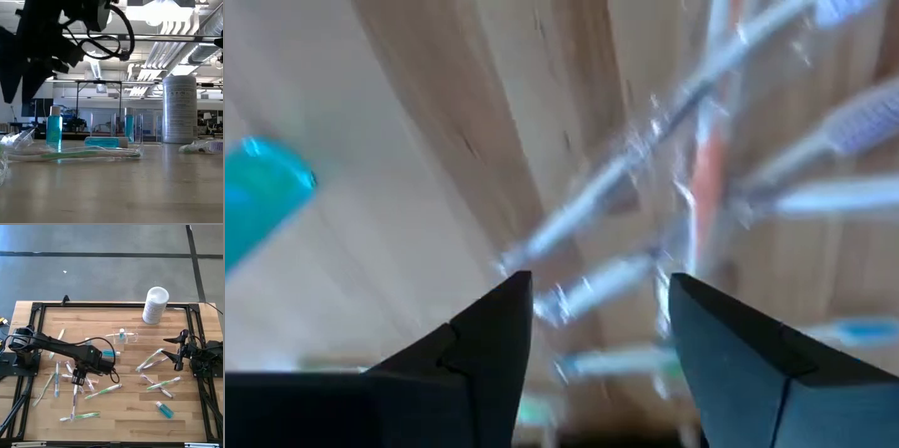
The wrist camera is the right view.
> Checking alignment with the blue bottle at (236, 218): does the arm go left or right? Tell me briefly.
The answer is left.
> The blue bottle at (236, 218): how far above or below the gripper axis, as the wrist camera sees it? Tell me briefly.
A correction of 0.3in up.
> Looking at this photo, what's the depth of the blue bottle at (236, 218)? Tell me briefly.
That's 5.9in.
